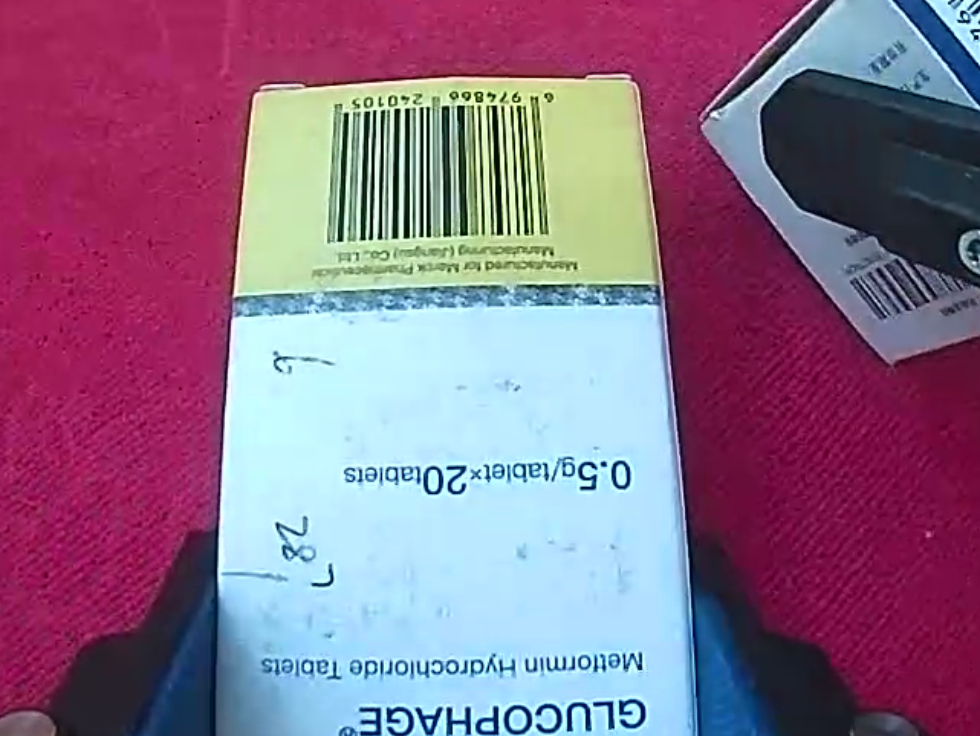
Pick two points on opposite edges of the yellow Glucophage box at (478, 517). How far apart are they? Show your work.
Real span ≈ 5.5 cm
Opposite edges: (220, 522), (682, 514)
Span in pixels = √((682 - 220)² + (522 - 514)²) = 462 px
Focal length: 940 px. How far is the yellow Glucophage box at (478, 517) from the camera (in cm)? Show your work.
Depth = focal length · real span / span in pixels = 940 · 5.5 / 462 = 11.2 cm
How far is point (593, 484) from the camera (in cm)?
10.9
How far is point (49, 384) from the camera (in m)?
0.156
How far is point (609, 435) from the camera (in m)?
0.111
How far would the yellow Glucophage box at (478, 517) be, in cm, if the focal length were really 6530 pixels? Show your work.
Depth = focal length · real span / span in pixels = 6530 · 5.5 / 462 = 77.7 cm
